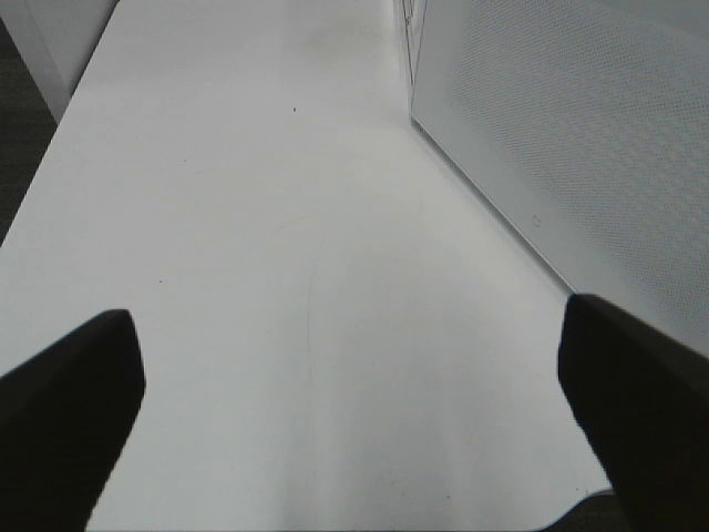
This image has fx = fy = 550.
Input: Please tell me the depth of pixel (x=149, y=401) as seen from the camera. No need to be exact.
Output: Close to 37 centimeters.
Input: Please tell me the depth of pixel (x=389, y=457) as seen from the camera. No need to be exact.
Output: Close to 35 centimeters.
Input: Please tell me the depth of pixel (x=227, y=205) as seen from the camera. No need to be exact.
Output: Close to 48 centimeters.
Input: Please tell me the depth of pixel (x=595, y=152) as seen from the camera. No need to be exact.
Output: Close to 35 centimeters.
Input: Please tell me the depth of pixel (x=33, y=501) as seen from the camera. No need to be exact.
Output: Close to 8 centimeters.
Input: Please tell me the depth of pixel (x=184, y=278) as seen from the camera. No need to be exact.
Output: Close to 43 centimeters.
